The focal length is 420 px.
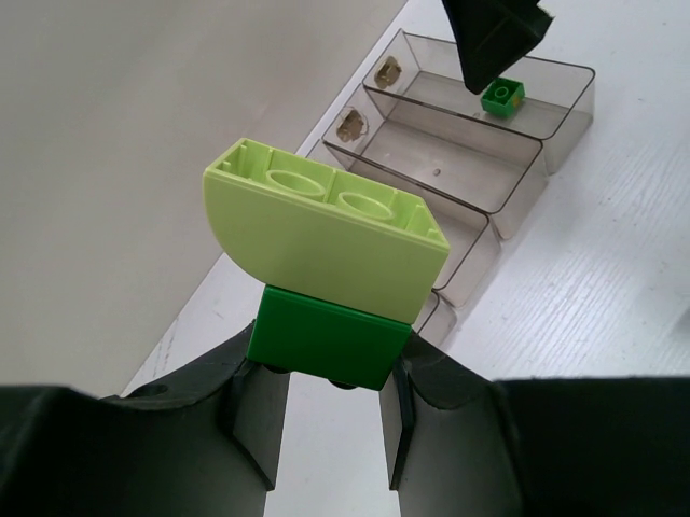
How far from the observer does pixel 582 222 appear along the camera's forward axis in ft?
1.23

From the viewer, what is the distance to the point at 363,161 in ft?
1.49

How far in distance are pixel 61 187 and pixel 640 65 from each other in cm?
57.2

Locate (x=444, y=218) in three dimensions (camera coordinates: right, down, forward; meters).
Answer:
(0.101, -0.049, 0.440)

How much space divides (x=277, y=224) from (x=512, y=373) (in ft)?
1.10

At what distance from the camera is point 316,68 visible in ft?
1.78

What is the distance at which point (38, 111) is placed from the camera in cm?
36.6

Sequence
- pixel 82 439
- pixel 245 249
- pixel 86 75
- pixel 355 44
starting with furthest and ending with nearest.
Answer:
pixel 355 44
pixel 86 75
pixel 245 249
pixel 82 439

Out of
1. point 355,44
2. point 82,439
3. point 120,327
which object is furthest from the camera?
point 355,44

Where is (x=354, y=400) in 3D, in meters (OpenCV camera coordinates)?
(0.006, 0.134, 0.416)

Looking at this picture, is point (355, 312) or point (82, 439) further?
point (355, 312)

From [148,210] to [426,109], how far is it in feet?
1.07

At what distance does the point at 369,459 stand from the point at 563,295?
227mm

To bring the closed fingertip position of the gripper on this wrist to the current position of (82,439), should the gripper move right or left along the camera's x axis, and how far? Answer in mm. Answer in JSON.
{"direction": "left", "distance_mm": 19}

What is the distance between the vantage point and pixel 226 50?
45.2cm

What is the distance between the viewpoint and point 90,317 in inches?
19.42

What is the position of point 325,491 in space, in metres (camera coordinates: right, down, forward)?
(-0.022, 0.215, 0.397)

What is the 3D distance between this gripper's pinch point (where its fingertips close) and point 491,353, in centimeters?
26.5

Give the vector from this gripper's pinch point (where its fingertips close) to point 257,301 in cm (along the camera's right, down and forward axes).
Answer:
(-10.7, 2.9, 37.4)

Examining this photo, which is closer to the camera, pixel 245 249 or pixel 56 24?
pixel 245 249

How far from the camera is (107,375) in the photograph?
0.55m

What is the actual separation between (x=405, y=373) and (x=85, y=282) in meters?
0.49

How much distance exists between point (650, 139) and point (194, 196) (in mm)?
478

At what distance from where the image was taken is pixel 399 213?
98 mm

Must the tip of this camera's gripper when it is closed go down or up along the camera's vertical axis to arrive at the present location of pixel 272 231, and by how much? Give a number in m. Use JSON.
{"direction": "up", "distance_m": 0.022}

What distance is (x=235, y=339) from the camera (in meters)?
0.11

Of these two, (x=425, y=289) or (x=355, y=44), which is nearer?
(x=425, y=289)
